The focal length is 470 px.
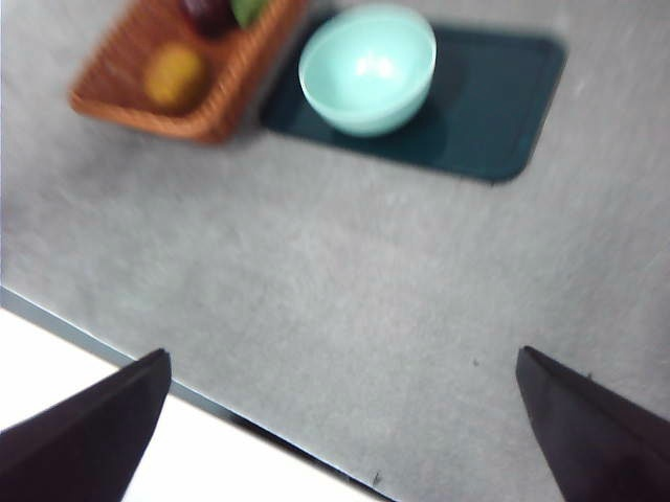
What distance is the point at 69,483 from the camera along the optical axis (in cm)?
8.5

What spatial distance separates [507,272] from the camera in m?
0.362

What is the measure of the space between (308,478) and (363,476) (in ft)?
0.136

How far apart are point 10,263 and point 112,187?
13.1 centimetres

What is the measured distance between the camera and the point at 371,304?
37.9 centimetres

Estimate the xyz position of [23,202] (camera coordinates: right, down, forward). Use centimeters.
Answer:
(-35.4, -5.3, 52.5)

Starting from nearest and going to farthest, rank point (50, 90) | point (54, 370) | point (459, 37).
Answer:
point (54, 370), point (459, 37), point (50, 90)

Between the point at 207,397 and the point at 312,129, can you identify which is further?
the point at 312,129

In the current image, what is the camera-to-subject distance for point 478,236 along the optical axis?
37.9cm

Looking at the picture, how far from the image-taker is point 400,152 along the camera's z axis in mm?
426

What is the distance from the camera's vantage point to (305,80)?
1.358 feet

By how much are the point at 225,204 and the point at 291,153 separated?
0.266 ft

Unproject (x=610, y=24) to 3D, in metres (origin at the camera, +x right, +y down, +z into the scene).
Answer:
(0.241, -0.204, 0.427)

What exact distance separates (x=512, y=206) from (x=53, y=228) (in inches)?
17.92

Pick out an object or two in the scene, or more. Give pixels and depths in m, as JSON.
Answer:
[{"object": "golden oval fruit", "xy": [173, 73], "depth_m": 0.464}]

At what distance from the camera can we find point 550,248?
0.361 meters

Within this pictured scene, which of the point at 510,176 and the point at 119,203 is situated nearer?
the point at 510,176

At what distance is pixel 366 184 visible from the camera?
0.425m
